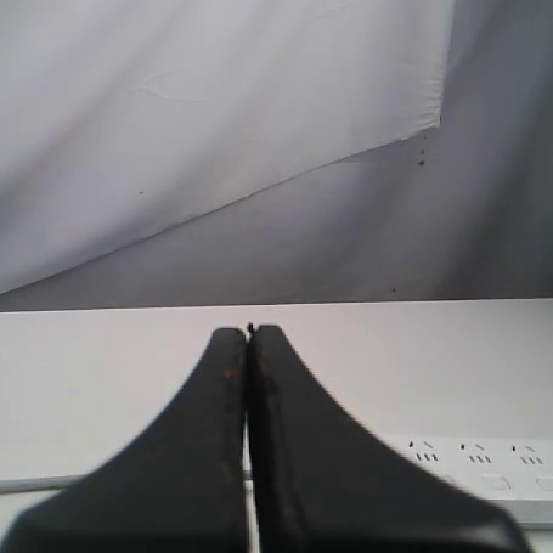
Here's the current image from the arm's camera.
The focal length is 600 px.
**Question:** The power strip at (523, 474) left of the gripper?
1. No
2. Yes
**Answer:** 1

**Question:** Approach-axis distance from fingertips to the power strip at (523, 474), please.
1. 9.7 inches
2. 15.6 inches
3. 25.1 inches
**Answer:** 1

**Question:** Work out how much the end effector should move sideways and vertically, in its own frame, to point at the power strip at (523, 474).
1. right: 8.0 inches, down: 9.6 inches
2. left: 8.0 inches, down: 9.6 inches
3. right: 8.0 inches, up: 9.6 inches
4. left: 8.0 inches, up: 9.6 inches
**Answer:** 1

